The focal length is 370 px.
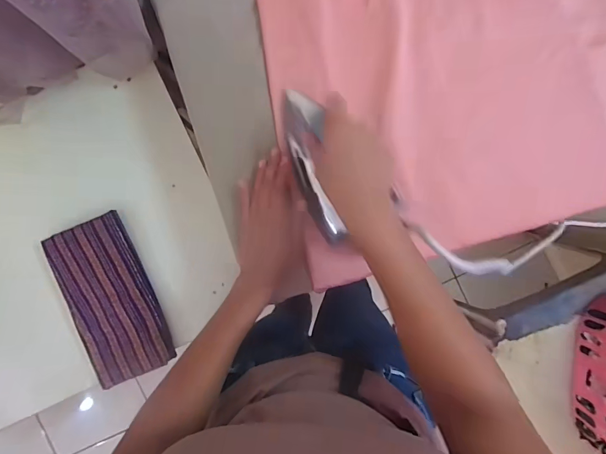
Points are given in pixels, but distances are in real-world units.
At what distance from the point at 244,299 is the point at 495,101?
41.3 centimetres

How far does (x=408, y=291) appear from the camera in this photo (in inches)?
13.84

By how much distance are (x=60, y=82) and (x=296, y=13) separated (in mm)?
396

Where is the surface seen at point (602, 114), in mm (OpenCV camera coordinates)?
(376, -143, 504)

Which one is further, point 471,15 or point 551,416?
point 551,416

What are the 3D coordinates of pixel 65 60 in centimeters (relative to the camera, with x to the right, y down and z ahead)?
(-37.0, -25.8, 54.7)

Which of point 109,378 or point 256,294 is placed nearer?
point 256,294

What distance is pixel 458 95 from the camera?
50.7cm

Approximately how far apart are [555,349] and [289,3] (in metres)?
0.947

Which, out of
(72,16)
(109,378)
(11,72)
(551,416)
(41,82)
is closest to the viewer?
(72,16)

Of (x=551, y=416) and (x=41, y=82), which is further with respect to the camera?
(x=551, y=416)

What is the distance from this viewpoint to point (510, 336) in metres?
0.930

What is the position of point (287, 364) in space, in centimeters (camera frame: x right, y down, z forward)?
(-2.0, 15.7, 42.2)

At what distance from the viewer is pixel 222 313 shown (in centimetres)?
43.2

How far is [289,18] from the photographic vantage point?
48.6cm

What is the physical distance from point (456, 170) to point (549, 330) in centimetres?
63.5

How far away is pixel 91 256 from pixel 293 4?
0.491 metres

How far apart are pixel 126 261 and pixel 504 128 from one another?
59.6 cm

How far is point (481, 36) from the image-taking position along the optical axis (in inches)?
19.76

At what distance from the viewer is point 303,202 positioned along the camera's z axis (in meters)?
0.485

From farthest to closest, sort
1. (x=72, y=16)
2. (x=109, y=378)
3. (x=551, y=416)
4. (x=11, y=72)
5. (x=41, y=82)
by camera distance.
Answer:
(x=551, y=416)
(x=109, y=378)
(x=41, y=82)
(x=11, y=72)
(x=72, y=16)

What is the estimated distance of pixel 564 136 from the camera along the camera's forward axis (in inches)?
20.08

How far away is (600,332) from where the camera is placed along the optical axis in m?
0.849
